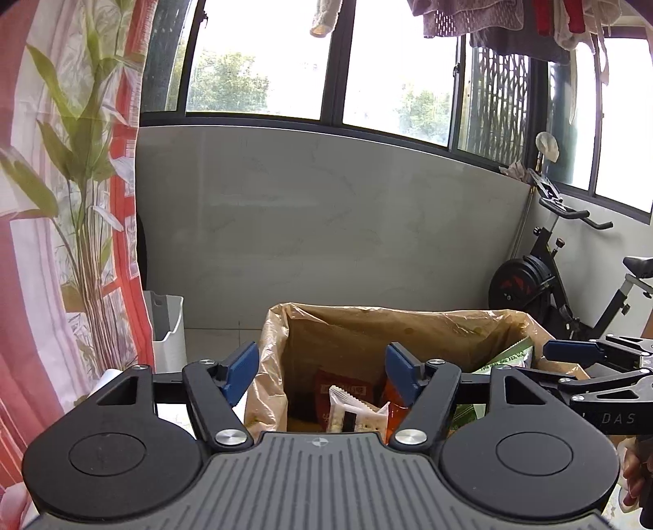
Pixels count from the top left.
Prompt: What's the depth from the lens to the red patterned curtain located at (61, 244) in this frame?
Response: about 34.9 centimetres

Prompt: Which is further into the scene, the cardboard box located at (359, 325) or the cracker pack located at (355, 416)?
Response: the cardboard box

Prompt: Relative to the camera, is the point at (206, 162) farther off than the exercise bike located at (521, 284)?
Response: no

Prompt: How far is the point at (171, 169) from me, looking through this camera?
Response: about 117.9 centimetres

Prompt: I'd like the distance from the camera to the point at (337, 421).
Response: about 22.8 centimetres

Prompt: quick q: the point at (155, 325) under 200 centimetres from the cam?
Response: yes

